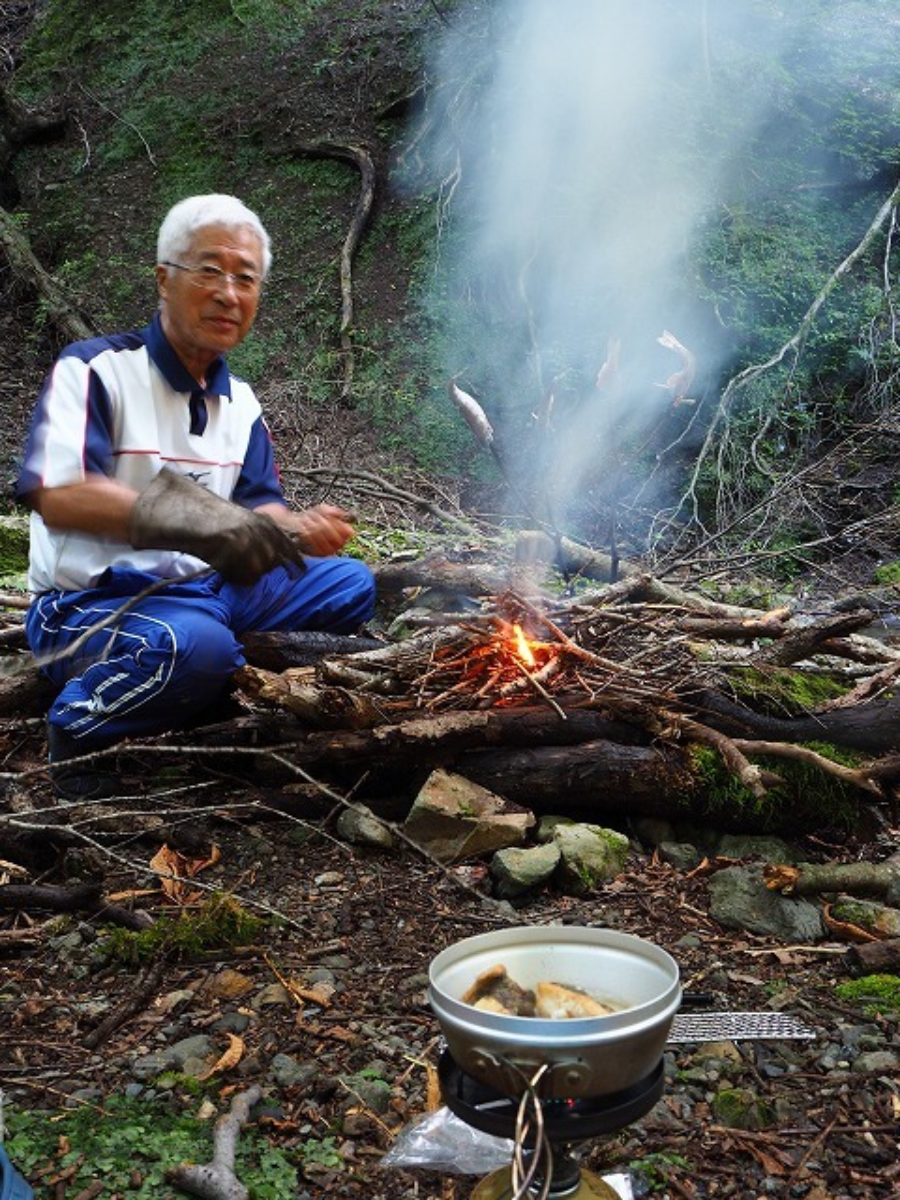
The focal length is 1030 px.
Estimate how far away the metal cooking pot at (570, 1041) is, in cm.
141.2
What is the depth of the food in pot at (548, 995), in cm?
160.6
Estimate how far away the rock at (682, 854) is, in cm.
314.6
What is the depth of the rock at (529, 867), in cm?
289.1
